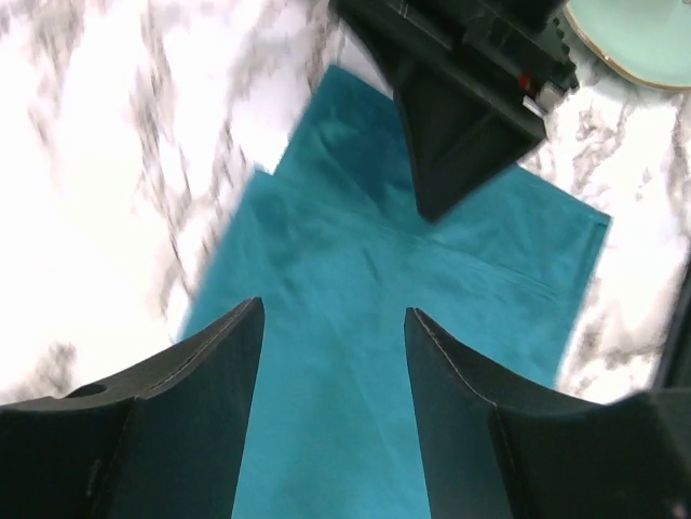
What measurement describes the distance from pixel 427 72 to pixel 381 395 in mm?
188

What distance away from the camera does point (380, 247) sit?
27.3 centimetres

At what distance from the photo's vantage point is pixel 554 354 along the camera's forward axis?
0.299m

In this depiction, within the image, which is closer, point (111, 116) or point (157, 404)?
point (157, 404)

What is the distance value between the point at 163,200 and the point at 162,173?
0.016 metres

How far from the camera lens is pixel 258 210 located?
0.849ft

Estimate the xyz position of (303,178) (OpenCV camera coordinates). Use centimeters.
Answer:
(-2.8, -5.4, 26.6)

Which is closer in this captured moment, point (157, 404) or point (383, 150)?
point (157, 404)

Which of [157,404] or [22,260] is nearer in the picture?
[157,404]

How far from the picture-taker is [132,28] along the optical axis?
24.9 cm

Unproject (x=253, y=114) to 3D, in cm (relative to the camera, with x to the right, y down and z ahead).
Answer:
(-5.9, -9.3, 26.2)

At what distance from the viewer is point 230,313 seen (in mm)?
135

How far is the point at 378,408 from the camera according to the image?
0.268 meters

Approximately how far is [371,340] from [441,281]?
60mm

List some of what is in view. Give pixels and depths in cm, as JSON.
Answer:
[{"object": "napkin", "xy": [367, 357], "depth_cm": 26.8}]

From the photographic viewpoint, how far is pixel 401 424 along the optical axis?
271mm

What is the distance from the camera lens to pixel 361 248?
0.886ft

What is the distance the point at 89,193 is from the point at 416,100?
0.189 metres
